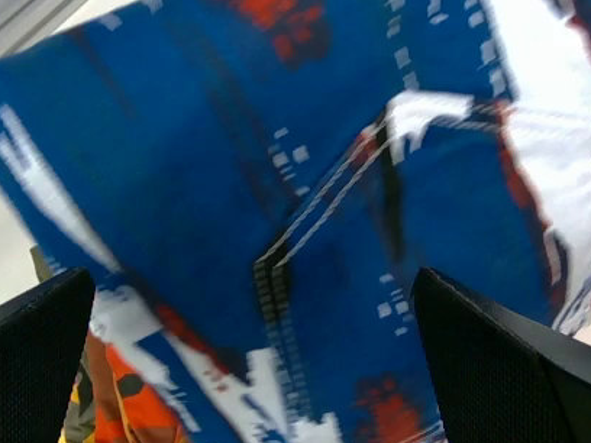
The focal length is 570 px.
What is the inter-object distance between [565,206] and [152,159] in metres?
0.13

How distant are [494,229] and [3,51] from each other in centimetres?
64.5

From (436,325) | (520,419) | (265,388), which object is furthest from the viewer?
(265,388)

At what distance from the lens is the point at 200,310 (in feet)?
0.52

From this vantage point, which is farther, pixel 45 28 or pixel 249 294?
pixel 45 28

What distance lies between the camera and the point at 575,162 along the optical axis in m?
0.18

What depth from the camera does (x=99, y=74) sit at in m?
0.14

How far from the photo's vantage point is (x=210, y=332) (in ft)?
0.54

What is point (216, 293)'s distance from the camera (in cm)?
15.9

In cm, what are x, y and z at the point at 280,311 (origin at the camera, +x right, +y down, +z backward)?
(-0.5, 2.7, -16.7)

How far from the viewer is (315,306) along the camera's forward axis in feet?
0.56

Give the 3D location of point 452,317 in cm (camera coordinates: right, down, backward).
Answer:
(3.4, 2.1, -12.5)

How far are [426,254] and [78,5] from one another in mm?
686

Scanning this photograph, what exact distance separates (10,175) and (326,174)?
81mm

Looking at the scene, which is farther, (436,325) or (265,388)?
(265,388)

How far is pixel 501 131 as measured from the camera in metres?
0.17

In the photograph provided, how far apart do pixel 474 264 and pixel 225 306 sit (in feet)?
0.26

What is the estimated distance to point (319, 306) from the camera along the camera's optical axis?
170 millimetres

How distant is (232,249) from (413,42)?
0.07 metres

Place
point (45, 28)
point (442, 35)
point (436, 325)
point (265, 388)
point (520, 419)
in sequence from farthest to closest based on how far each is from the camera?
point (45, 28)
point (265, 388)
point (442, 35)
point (436, 325)
point (520, 419)

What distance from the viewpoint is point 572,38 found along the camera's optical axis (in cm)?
16.8

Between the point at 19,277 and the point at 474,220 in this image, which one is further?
the point at 19,277

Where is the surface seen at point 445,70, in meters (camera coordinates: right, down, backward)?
(0.041, -0.042, -0.158)
